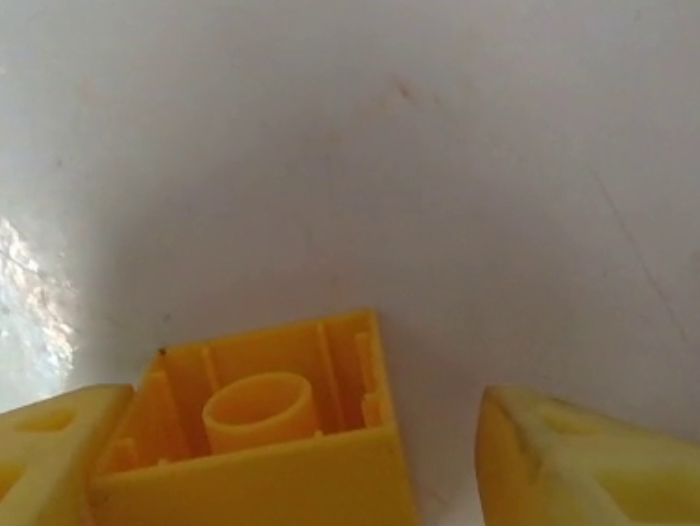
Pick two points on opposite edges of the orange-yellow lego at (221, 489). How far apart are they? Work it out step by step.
Real size ≈ 3.0 cm
Endpoints: (97, 513), (405, 456)
Size in the image = √((405 − 97)² + (513 − 456)²) = 313 px
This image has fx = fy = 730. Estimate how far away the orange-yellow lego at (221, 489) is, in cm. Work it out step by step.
Depth = focal length × real size ÷ size in the image = 730 × 3.0 ÷ 313 = 7.0 cm
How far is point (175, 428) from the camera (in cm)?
9.1
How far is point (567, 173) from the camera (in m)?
0.095
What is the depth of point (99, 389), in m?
0.088
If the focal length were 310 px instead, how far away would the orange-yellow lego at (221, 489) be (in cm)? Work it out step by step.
Depth = focal length × real size ÷ size in the image = 310 × 3.0 ÷ 313 = 3.0 cm
